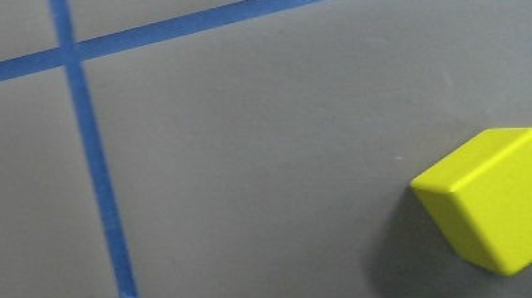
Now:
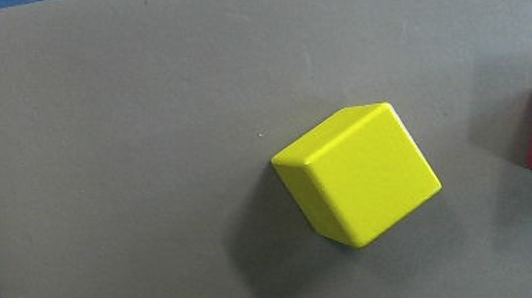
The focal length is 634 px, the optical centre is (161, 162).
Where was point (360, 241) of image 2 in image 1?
[510, 269]
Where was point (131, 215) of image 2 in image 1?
[270, 239]
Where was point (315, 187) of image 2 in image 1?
[462, 215]
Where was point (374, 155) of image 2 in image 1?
[525, 183]
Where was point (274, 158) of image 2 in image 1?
[414, 181]
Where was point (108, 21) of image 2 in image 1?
[245, 52]
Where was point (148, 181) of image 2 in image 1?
[285, 206]
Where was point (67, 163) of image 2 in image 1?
[208, 189]
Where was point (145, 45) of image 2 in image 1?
[281, 74]
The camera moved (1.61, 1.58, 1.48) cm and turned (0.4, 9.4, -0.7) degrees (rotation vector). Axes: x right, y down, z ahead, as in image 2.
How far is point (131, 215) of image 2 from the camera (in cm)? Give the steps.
Same point in image 1: (270, 239)
Lens distortion: small
Without the rotation = (270, 239) rotated by (-0.4, -9.4, 0.7) degrees = (164, 243)
Disparity in x = 164 - 131 = 33 px
Pixels from centre = 164 - 161 = 3 px
Depth = (focal length × move right - pixels from centre × move ahead) / disparity = (634 × 1.61 - 3 × 1.48) / 33 = (1020.74 - 4.44) / 33 = 1016.3 / 33 = 30.8 cm
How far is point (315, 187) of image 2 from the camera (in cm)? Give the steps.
Same point in image 1: (462, 215)
Lens distortion: small
Without the rotation = (462, 215) rotated by (-0.4, -9.4, 0.7) degrees = (342, 219)
Disparity in y = 219 - 187 = 32 px
Pixels from centre = 219 - 162 = 57 px
Depth = (focal length × move down - pixels from centre × move ahead) / disparity = (634 × 1.58 - 57 × 1.48) / 32 = (1001.72 - 84.36) / 32 = 917.36 / 32 = 28.7 cm
